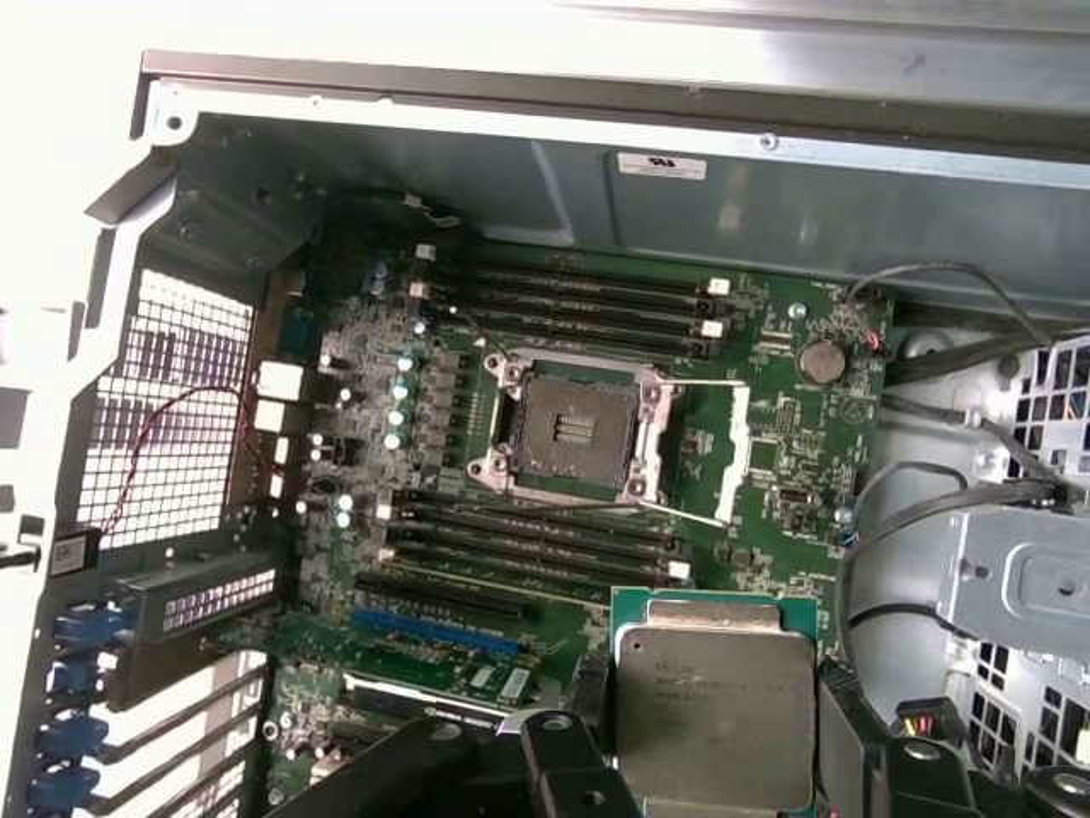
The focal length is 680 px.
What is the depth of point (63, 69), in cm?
41.1
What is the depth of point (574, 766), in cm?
9.4
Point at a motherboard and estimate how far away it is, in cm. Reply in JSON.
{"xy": [547, 430], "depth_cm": 33.6}
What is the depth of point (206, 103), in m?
0.218
